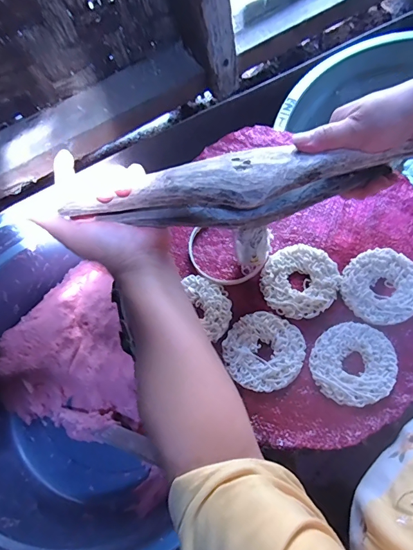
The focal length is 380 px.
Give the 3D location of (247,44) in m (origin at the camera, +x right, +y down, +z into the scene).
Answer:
(0.062, -0.336, 0.582)

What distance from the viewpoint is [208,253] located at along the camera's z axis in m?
0.432

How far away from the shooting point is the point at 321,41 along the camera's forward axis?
2.362 ft

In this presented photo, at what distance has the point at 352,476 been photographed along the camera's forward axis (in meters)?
0.474

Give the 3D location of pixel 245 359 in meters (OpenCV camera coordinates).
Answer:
(0.039, 0.084, 0.372)

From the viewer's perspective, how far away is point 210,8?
484mm

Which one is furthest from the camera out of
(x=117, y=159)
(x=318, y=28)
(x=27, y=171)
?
(x=318, y=28)

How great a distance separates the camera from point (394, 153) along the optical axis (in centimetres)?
32.7

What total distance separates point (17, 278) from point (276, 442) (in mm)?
414

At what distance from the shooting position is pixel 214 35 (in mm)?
513

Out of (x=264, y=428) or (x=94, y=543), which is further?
(x=94, y=543)

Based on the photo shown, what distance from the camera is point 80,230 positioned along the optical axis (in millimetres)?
333

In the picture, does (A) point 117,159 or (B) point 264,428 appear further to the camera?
(A) point 117,159

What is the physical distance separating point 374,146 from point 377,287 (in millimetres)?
142

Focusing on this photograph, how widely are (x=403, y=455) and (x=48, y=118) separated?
59.9cm

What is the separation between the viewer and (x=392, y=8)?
0.725 m

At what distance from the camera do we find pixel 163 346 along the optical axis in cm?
29.4

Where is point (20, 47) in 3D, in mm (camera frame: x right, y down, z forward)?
(-241, -295, 532)

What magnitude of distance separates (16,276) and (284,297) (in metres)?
0.377

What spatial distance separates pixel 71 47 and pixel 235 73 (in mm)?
229

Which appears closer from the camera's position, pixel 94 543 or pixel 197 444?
pixel 197 444

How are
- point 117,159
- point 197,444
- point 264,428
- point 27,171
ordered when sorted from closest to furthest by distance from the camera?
point 197,444, point 264,428, point 117,159, point 27,171

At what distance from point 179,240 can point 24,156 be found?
10.77 inches
